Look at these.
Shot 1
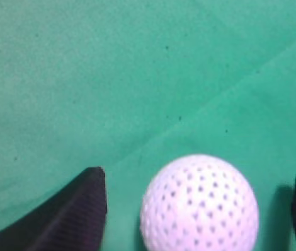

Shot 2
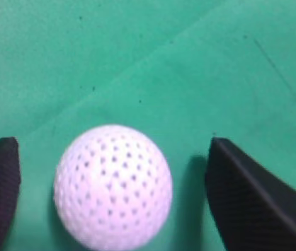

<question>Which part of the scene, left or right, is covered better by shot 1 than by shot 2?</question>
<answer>left</answer>
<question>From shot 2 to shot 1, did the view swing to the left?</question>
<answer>yes</answer>
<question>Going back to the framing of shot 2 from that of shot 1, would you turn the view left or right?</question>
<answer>right</answer>
